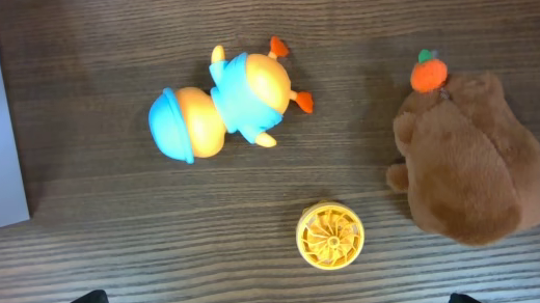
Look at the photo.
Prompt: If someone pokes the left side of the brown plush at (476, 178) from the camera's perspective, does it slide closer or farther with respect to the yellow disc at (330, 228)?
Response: Farther.

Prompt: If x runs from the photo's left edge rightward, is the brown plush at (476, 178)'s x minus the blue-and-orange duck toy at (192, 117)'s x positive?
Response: Yes.

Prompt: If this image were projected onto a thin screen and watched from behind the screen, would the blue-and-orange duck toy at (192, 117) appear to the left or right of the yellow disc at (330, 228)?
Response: Right.

